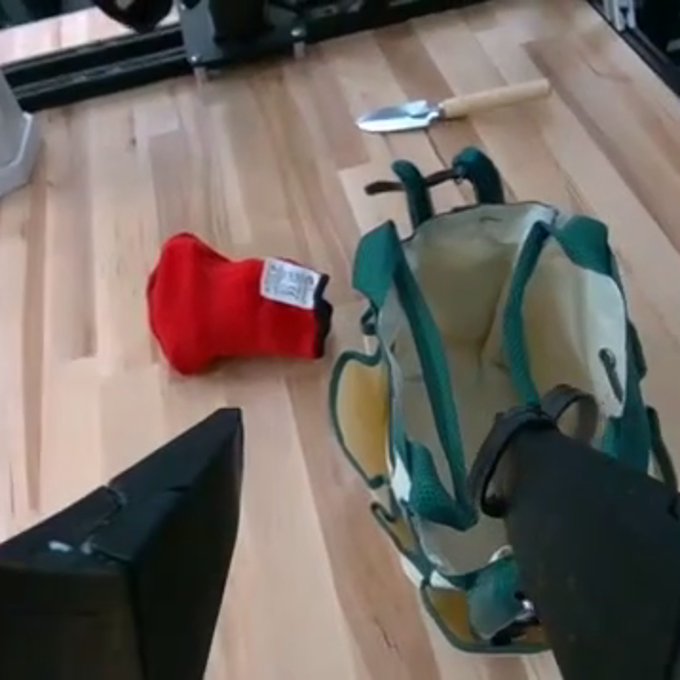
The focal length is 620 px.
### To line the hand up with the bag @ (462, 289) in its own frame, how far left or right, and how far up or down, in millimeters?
It's 65 millimeters to the right and 28 millimeters down.

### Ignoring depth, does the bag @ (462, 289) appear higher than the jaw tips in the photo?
Yes.

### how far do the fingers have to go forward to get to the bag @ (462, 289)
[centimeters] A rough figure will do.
22 centimeters forward.

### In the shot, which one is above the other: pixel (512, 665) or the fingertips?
In the shot, the fingertips are above pixel (512, 665).

